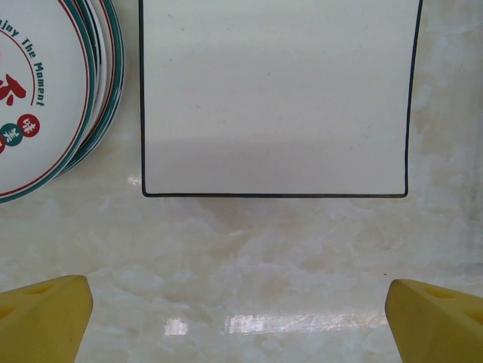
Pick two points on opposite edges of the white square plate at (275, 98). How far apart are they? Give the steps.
Real span ≈ 22.9 cm
Edges: (140, 98), (410, 98)
Span in pixels = 410 - 140 = 270 px
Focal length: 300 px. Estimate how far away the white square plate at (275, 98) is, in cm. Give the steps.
Depth = focal length × real span / span in pixels = 300 × 22.9 / 270 = 25.4 cm
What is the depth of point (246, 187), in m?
0.257
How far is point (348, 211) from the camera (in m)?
0.267
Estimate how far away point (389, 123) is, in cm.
25.6
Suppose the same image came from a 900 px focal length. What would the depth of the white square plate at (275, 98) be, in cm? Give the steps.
Depth = focal length × real span / span in pixels = 900 × 22.9 / 270 = 76.3 cm
